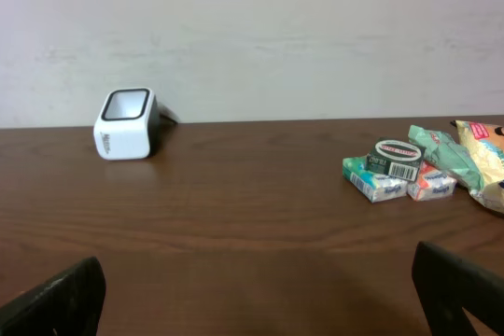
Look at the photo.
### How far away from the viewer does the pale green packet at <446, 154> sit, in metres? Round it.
0.39 m

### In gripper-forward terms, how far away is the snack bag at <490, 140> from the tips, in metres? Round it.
0.31 m

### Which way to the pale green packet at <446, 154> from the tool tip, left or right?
right

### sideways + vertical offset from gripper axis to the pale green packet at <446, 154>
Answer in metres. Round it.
0.26 m to the right, then 0.08 m down

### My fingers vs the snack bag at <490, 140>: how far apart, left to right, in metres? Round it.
0.32 m to the right

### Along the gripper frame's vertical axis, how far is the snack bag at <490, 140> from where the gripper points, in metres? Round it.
0.06 m down

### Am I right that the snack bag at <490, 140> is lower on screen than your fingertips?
no

